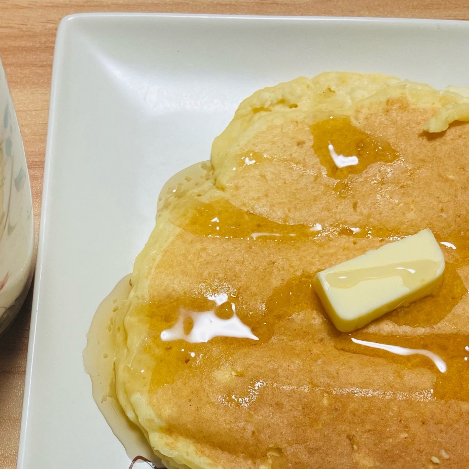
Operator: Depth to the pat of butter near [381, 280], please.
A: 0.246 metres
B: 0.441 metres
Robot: A
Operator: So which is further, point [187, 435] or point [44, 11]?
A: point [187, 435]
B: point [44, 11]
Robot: B
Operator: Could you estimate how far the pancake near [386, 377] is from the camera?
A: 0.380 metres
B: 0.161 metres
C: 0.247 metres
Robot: C
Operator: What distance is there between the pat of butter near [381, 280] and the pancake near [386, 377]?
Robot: 0.029 metres
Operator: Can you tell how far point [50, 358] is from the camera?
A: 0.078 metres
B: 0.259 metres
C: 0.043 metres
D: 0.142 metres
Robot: B
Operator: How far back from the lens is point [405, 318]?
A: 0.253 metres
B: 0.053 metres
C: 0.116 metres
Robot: A
